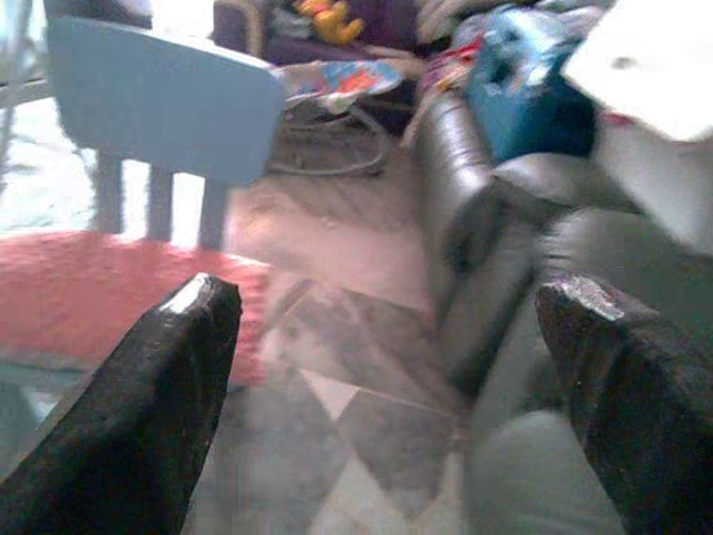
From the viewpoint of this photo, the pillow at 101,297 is 0.592 m away.
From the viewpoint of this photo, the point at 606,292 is 0.086 m away.
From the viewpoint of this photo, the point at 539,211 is 0.668 m away.
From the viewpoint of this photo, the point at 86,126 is 0.671 m away.
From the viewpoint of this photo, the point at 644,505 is 0.069 m away.
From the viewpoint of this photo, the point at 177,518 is 0.074 m away.
